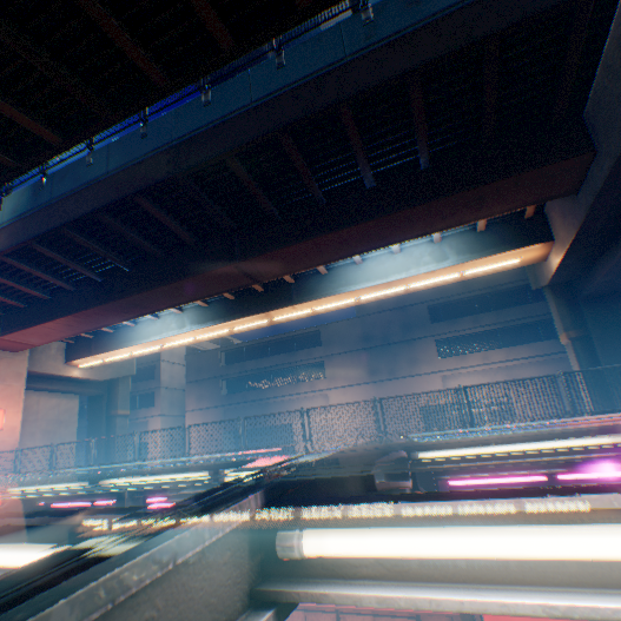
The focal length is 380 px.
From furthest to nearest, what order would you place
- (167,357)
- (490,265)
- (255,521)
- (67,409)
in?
1. (167,357)
2. (67,409)
3. (490,265)
4. (255,521)

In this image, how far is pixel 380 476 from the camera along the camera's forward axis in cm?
720

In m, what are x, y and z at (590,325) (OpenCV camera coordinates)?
(12.77, 0.74, 18.04)

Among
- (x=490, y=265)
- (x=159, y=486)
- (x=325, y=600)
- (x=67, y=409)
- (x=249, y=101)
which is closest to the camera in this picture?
(x=325, y=600)

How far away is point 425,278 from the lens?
695 inches

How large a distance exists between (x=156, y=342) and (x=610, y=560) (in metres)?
23.2

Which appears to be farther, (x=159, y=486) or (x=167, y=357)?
(x=167, y=357)

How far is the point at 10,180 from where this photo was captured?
10.7 metres

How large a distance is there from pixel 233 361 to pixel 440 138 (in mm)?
31746

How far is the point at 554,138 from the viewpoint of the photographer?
11.2 meters

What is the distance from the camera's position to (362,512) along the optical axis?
1125 mm

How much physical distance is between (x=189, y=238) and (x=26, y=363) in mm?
14965

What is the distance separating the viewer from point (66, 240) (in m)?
14.2

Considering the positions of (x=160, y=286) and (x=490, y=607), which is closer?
(x=490, y=607)

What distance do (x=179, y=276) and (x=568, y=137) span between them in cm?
1336

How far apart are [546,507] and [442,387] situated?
104 feet

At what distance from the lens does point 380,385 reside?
32078 mm

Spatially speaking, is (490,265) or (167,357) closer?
(490,265)

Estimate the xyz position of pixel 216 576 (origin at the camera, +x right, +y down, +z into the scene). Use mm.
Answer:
(-275, 771, 1043)

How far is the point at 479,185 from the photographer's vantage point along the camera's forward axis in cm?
1156

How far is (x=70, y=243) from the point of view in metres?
14.5

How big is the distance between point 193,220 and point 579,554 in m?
14.4

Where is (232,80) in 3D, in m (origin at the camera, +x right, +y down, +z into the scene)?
(-2.38, -6.89, 11.56)
